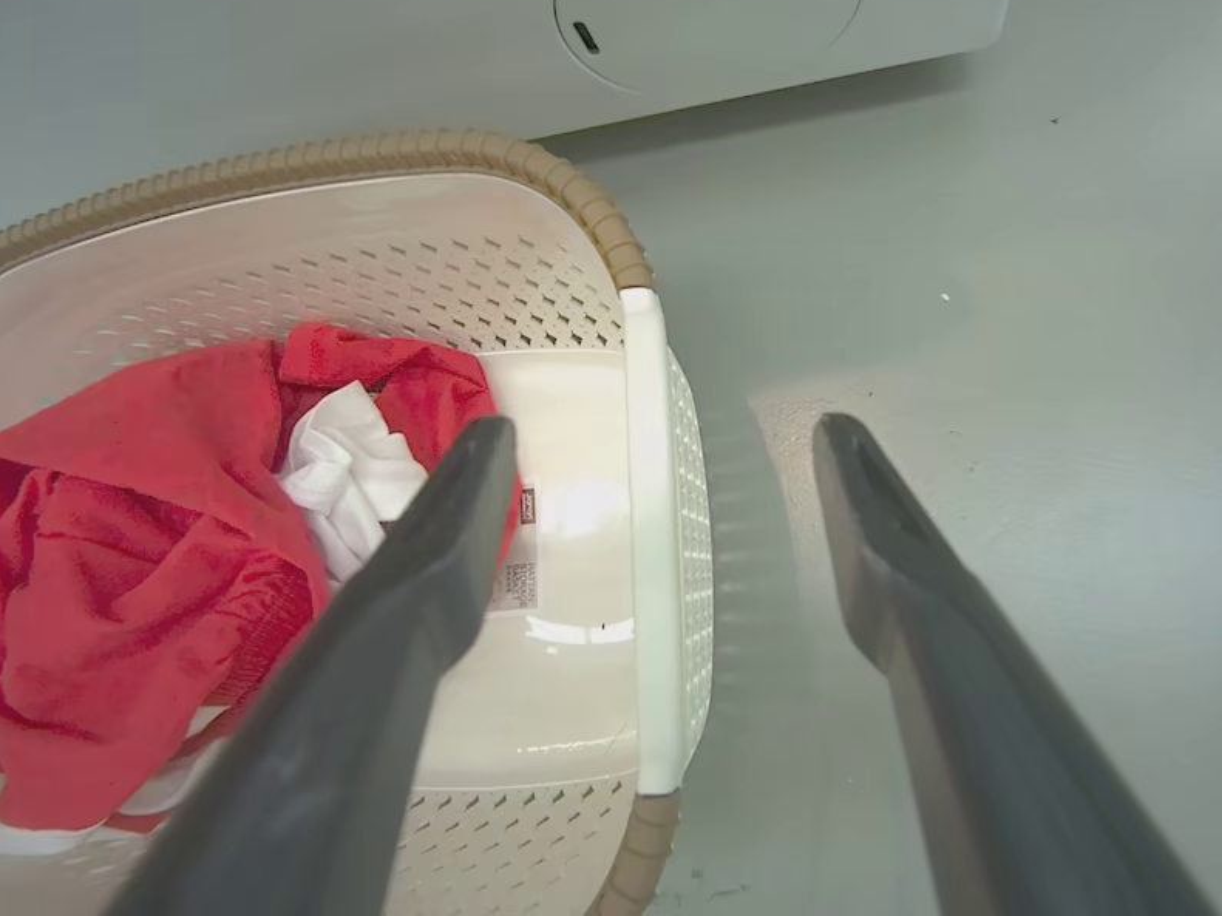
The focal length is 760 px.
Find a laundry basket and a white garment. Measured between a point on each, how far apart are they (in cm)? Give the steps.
Laundry basket: at (419, 234), depth ≈ 25.8 cm
White garment: at (351, 478), depth ≈ 27.3 cm
Gap across the image ≈ 9.0 cm
Depth gap = 27.3 − 25.8 = 1.5 cm
Straight-line distance = √(gap across the image² + depth gap²) = √(9.0² + 1.5²) = 9.1 cm
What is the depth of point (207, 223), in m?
0.26
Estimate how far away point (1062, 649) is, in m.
0.26
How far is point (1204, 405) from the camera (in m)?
0.27
